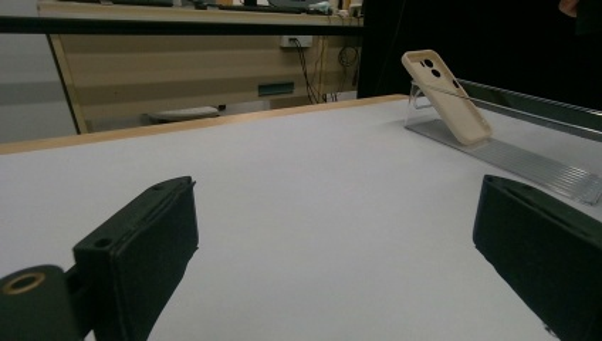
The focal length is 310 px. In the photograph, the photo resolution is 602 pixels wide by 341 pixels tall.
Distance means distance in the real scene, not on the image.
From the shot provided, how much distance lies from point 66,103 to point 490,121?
4.647 ft

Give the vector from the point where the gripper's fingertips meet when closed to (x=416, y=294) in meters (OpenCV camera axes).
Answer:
(0.066, 0.074, 0.088)

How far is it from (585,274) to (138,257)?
9.3 centimetres

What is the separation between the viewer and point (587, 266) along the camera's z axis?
0.06m

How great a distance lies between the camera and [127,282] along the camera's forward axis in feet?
0.20

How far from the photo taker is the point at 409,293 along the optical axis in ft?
0.66

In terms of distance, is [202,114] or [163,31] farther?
[202,114]

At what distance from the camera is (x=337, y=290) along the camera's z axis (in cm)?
20.2

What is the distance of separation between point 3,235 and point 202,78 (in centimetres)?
131.5

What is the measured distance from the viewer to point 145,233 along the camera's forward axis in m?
0.07

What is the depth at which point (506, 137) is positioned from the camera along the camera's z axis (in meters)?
0.47

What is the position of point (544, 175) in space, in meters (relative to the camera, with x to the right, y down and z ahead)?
(0.290, 0.006, 0.365)

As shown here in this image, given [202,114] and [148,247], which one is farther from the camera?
[202,114]

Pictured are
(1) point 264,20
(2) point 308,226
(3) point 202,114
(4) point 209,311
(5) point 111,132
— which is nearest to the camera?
(4) point 209,311

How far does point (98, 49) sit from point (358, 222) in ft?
4.39

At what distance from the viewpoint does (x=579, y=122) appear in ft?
1.18

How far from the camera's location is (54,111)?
1181mm

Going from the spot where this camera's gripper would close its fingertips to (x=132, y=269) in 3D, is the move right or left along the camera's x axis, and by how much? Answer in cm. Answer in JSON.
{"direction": "left", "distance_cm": 4.4}

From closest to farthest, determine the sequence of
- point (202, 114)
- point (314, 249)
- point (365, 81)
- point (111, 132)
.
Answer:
point (314, 249), point (111, 132), point (365, 81), point (202, 114)

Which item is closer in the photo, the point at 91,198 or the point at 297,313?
the point at 297,313

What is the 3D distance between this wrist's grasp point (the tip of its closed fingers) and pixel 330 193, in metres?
0.20

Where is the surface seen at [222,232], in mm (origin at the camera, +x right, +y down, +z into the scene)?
(-64, 50, 249)

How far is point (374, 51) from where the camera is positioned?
1488 millimetres

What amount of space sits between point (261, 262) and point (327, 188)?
120 mm

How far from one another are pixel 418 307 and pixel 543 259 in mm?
138

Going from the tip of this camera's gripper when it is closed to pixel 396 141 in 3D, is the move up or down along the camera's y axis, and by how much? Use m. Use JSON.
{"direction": "up", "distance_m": 0.050}

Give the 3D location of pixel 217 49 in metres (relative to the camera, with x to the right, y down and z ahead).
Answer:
(-0.382, -0.556, 1.404)
